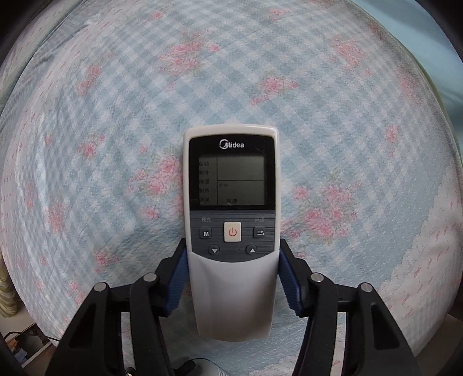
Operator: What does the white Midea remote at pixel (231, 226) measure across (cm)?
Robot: Roughly 5.5 centimetres.
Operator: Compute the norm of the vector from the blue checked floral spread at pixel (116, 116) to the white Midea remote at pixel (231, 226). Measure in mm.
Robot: It's about 128 millimetres.
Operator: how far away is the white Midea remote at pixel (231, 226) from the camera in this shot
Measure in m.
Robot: I'd estimate 0.099 metres.
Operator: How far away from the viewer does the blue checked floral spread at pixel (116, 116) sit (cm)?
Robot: That's 11.3 centimetres.
